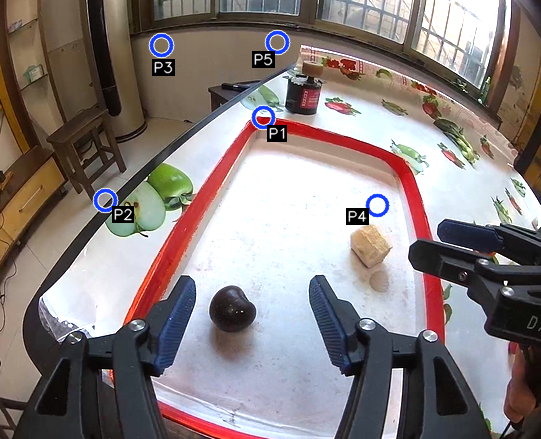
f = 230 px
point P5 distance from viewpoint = 109cm
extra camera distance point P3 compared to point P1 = 95cm
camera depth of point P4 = 23cm
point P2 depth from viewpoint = 114cm
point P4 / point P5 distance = 138cm
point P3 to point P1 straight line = 173cm
